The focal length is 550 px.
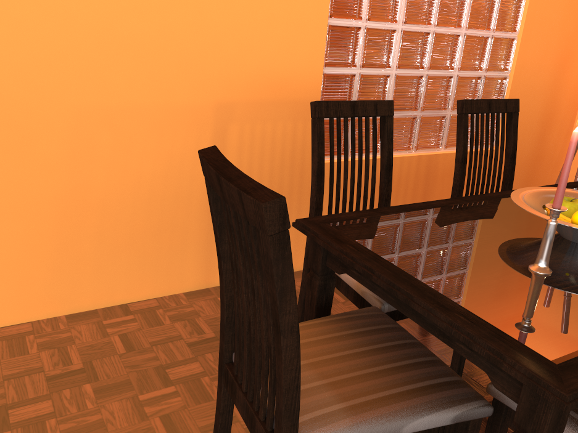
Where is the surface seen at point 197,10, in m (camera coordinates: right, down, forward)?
(-0.29, -0.66, 1.73)

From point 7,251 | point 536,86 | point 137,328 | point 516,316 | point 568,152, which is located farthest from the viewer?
point 536,86

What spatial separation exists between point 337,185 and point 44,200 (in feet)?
2.98

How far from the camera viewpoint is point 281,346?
0.77 metres

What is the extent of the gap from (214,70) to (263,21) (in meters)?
0.24

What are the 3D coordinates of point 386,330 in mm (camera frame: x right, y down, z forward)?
(202, 237, 1141)

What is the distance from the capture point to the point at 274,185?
2113mm

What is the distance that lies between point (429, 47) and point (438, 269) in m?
1.50

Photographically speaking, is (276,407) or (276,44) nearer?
(276,407)

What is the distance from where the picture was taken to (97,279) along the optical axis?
1.87 m

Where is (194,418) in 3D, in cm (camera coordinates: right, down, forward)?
(-25, 53, 144)

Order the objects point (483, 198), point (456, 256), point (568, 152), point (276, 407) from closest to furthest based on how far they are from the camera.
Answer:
point (276, 407), point (568, 152), point (456, 256), point (483, 198)

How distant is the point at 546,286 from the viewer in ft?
3.37

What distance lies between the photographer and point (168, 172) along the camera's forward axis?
187cm

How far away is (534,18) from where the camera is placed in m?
2.54

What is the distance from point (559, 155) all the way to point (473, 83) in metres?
0.86

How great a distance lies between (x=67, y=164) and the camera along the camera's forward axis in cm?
169

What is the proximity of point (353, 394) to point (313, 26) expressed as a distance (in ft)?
4.68

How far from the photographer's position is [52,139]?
164 cm

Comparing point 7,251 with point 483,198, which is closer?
point 483,198

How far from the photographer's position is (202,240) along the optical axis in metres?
2.03

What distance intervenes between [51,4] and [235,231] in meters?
1.08

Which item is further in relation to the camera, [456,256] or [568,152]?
[456,256]
